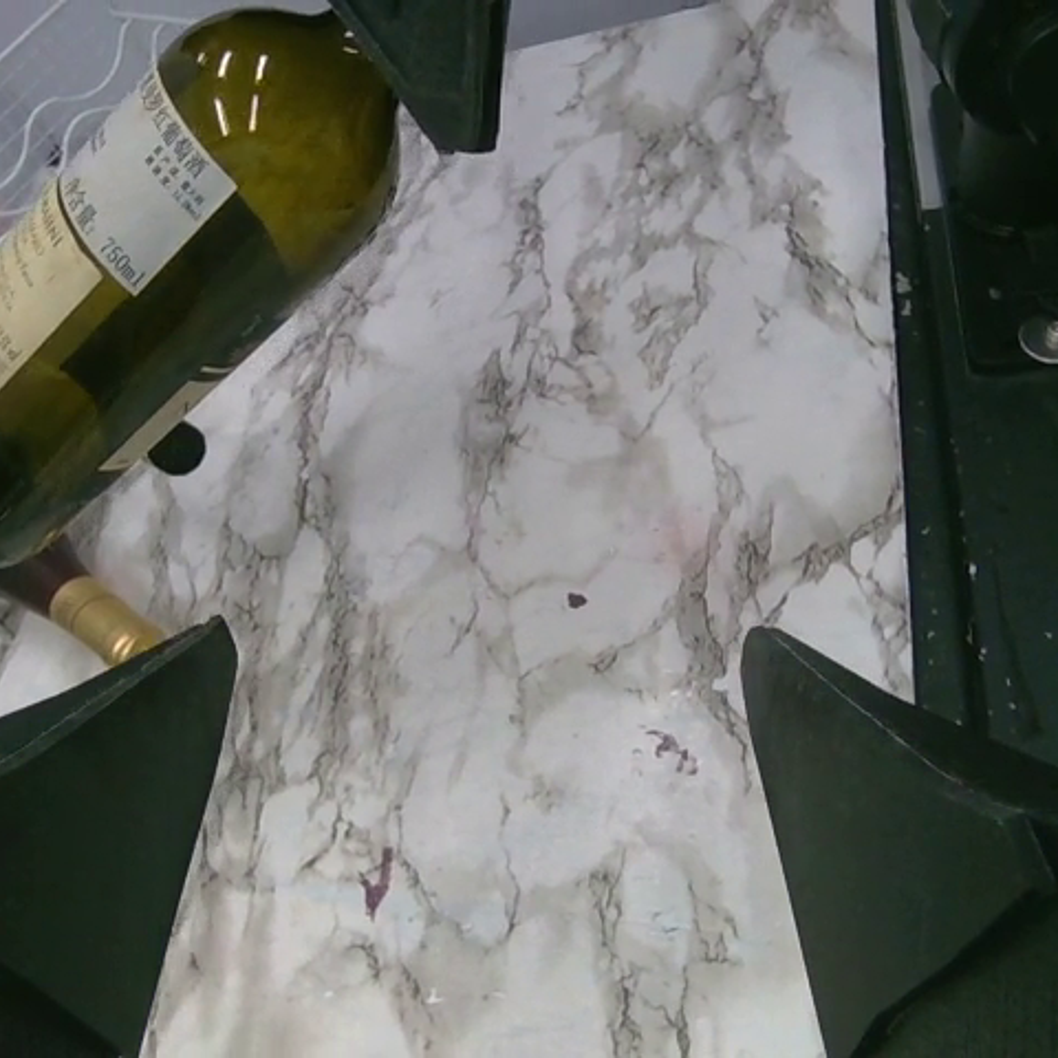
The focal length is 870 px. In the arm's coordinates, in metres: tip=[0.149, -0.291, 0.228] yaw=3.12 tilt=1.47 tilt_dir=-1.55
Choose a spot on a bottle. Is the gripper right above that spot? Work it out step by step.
Bottle: at (225, 188)
Where the gripper would land: (704, 892)
Offset right in the picture ≈ -0.072 m
Offset up in the picture ≈ 0.138 m
Picture right, in the arm's axes = (cos(yaw), sin(yaw)) = (cos(3.12), sin(3.12)) = (-1.000, 0.022)
Picture up, in the arm's axes = (-sin(yaw), cos(yaw)) = (-0.022, -1.000)
Move = offset right · picture right + offset up · picture up = -0.072 · (-1.000, 0.022) + 0.138 · (-0.022, -1.000) = (0.069, -0.140) m
New position = tip + move = (0.149, -0.291) + (0.069, -0.140) = (0.218, -0.431) m
Length of the move = √(0.069² + (-0.140)²) = 0.156 m
Lined up (within 0.02 m)? 0.156 ≥ 0.02, so no
